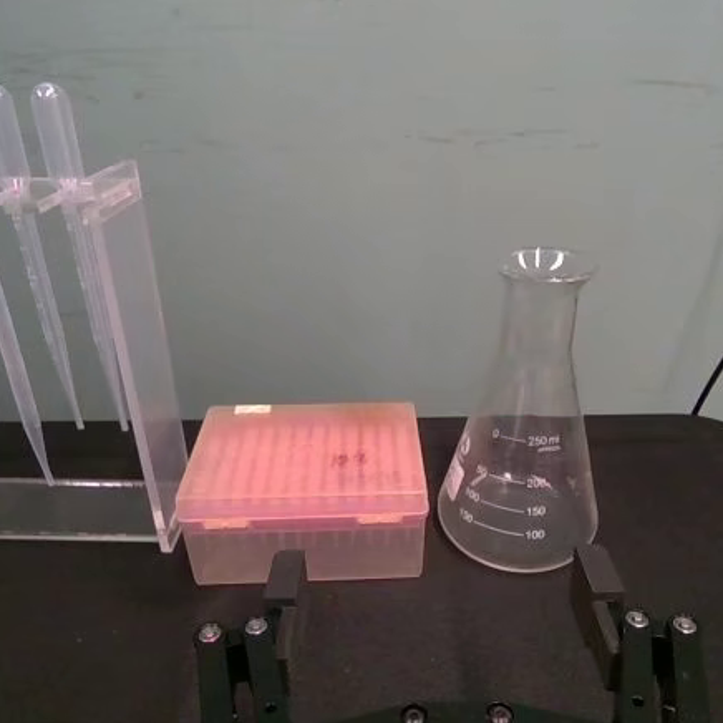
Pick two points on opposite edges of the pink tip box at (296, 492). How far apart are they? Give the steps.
Real size: about 11.7 cm
Endpoints: (177, 496), (426, 488)
Size in pixels = sqrt((426 - 177)^2 + (496 - 488)^2) = 249 px
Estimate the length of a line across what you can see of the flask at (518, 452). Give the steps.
Real size: about 16.0 cm
Endpoints: (518, 251), (518, 572)
Size in pixels = 572 - 251 = 321 px
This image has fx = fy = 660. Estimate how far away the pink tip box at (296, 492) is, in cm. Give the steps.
Distance from the camera = focal length * real size / size in pixels = 660 * 11.7 / 249 = 31.0 cm
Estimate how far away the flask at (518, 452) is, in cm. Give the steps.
Distance from the camera = focal length * real size / size in pixels = 660 * 16.0 / 321 = 32.9 cm
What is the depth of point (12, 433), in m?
0.432
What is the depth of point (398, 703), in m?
0.269
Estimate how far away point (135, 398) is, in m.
0.303
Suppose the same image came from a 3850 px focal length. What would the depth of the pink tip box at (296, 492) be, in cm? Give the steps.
Distance from the camera = focal length * real size / size in pixels = 3850 * 11.7 / 249 = 180.9 cm
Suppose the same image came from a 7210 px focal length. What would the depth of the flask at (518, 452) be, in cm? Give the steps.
Distance from the camera = focal length * real size / size in pixels = 7210 * 16.0 / 321 = 359.4 cm
